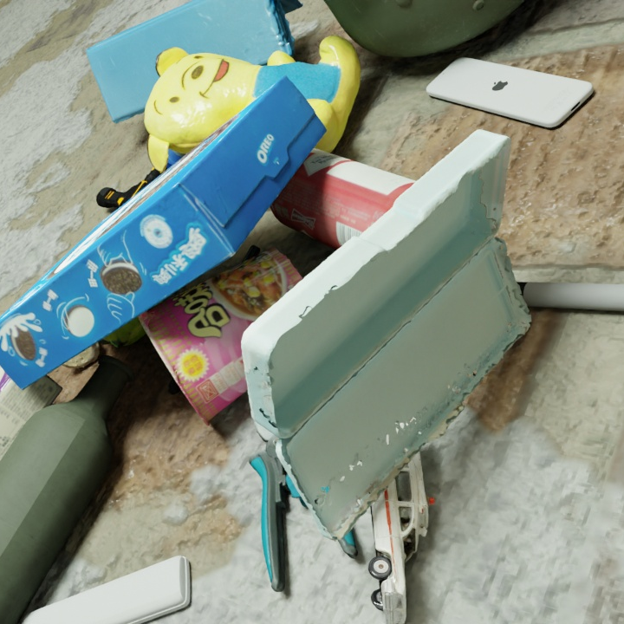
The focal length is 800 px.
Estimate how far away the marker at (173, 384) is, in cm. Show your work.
Edge pixels: (254, 245), (170, 394)
Actual span across the line of sight ≈ 14.0 cm
Span in the image = √((254 - 170)² + (394 - 245)²) = 171 px
Depth = focal length · actual span / span in the image = 800 · 14.0 / 171 = 65.5 cm
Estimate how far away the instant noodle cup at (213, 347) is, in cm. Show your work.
Edge pixels: (163, 363), (301, 277)
Actual span across the line of sight ≈ 11.6 cm
Span in the image = √((301 - 163)² + (363 - 277)²) = 163 px
Depth = focal length · actual span / span in the image = 800 · 11.6 / 163 = 56.9 cm
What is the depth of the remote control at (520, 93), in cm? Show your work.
Edge pixels: (435, 77), (580, 106)
Actual span across the line of sight ≈ 11.8 cm
Span in the image = √((580 - 435)² + (106 - 77)²) = 148 px
Depth = focal length · actual span / span in the image = 800 · 11.8 / 148 = 63.8 cm
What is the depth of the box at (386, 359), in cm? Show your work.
Edge pixels: (510, 149), (251, 411)
Actual span across the line of sight ≈ 19.1 cm
Span in the image = √((510 - 251)² + (411 - 149)²) = 368 px
Depth = focal length · actual span / span in the image = 800 · 19.1 / 368 = 41.5 cm
